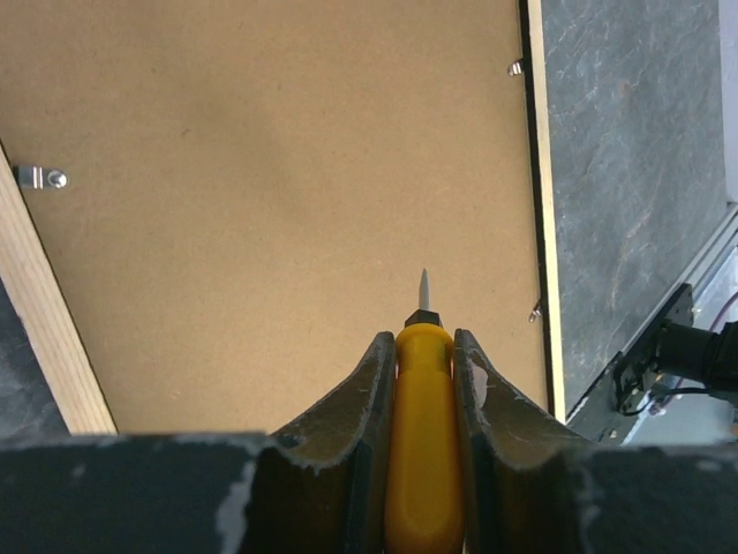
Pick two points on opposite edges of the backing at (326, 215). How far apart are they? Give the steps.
True size ≈ 30.8 cm
Opposite edges: (31, 215), (533, 215)
Size in pixels = 533 - 31 = 502 px
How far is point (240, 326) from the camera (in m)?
0.251
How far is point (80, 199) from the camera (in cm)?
20.0
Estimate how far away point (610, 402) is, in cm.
56.1
